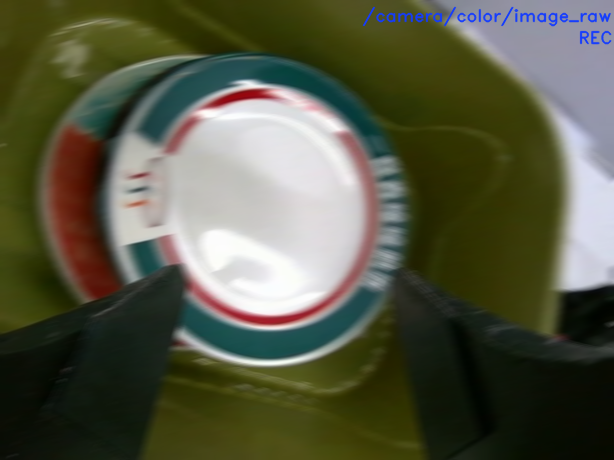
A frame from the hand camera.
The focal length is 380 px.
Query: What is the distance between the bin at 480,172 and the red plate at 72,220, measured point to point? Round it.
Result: 12 inches
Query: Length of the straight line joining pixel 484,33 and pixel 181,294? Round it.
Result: 22 inches
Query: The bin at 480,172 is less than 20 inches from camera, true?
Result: Yep
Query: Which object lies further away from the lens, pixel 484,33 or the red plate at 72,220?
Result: Pixel 484,33
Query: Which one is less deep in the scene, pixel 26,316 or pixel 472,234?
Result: Pixel 26,316
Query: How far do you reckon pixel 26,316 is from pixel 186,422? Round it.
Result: 5 inches
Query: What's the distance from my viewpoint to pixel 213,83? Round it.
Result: 9 inches
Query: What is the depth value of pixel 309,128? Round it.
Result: 10 inches
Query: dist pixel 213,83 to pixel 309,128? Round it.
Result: 3 inches
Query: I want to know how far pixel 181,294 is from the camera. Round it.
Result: 6 inches
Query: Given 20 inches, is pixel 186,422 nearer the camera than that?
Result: Yep
